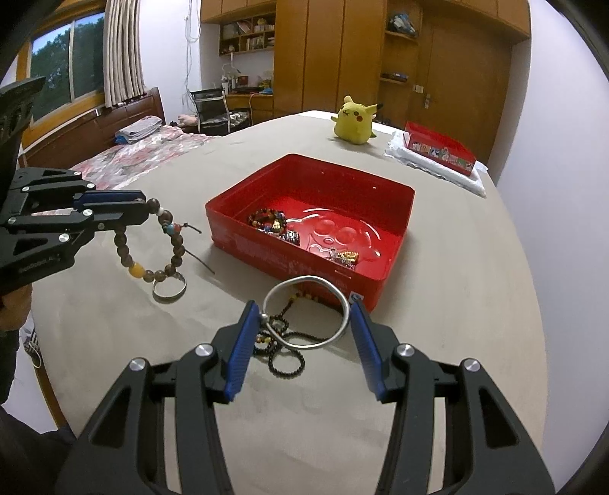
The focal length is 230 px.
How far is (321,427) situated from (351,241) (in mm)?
257

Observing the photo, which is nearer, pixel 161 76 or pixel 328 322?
pixel 328 322

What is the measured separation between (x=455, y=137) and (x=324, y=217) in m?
2.536

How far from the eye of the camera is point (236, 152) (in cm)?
59.8

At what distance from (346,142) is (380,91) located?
1.697 m

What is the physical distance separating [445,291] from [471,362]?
0.262 m

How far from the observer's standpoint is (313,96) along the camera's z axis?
1.932m

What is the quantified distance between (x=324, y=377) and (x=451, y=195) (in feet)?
1.781

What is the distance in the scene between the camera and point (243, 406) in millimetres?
173

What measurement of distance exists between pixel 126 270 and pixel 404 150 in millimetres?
735

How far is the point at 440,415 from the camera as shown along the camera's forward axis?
6.39 inches

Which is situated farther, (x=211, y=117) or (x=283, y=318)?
(x=211, y=117)

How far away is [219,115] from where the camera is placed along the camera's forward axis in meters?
2.184

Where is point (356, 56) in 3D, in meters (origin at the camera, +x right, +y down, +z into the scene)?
(0.451, -1.685, 1.481)

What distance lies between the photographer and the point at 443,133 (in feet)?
6.555

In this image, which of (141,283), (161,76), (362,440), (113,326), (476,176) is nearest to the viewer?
(362,440)

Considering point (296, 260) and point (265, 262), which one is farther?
point (265, 262)

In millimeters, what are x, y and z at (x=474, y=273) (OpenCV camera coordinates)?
(280, 39, 311)

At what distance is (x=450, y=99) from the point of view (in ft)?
5.663

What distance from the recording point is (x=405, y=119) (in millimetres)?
1898

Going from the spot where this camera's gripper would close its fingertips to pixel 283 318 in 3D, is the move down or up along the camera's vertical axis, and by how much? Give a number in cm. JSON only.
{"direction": "down", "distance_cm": 3.6}

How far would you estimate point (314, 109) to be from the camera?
201.6 centimetres

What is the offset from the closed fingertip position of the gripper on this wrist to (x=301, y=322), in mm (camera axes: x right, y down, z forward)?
(-5, 43, 117)

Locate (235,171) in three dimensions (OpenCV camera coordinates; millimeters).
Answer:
(-160, -179, 502)

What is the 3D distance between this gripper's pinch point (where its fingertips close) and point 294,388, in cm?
11.3

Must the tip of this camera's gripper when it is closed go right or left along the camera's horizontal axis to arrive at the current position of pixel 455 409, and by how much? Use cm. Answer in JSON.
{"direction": "right", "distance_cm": 5.0}

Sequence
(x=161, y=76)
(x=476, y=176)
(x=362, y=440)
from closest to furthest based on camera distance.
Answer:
1. (x=362, y=440)
2. (x=476, y=176)
3. (x=161, y=76)
